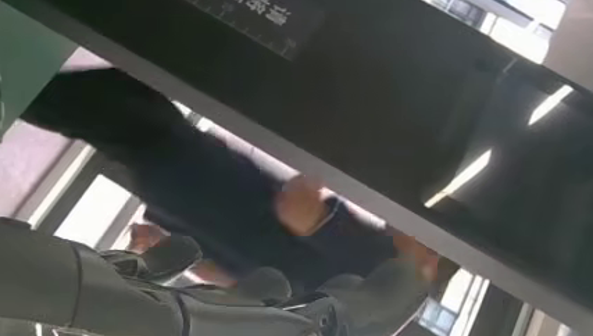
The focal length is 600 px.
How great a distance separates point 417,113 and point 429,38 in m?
0.05

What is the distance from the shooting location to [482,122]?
0.32 meters

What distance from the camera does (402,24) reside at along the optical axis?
335 mm

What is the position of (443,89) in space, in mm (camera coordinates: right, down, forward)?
(79, -43, 325)

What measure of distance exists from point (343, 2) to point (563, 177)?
15.0 centimetres

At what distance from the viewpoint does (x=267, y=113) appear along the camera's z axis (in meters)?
0.31

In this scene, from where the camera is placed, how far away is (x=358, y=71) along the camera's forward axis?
32.1cm

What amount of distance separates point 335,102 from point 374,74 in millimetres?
28

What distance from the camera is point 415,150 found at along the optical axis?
311mm

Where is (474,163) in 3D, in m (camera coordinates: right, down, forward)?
(0.091, -0.003, 0.314)

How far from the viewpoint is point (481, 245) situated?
11.95 inches

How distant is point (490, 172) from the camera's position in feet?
1.03

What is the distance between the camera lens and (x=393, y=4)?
0.34 metres

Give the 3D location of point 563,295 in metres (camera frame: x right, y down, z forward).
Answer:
(0.130, 0.062, 0.302)

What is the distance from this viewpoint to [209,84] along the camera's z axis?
308 millimetres

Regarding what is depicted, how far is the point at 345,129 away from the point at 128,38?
0.12 meters

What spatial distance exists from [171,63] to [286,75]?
0.06m
